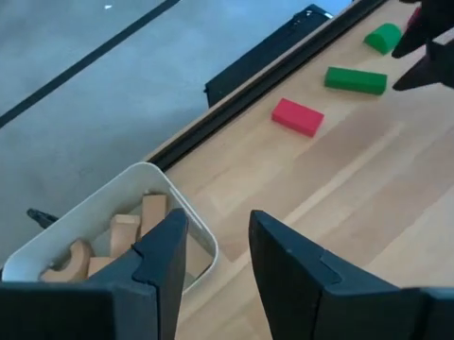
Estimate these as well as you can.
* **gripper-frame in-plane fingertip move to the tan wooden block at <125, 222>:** 9 centimetres to the left, 12 centimetres down
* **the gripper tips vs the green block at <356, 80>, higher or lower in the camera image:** lower
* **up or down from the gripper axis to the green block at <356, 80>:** up
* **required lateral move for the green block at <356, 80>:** right
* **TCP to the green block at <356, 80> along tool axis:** 33 centimetres
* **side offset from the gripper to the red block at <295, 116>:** 13 centimetres to the right
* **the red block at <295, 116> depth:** 40 centimetres
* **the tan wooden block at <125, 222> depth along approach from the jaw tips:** 22 centimetres
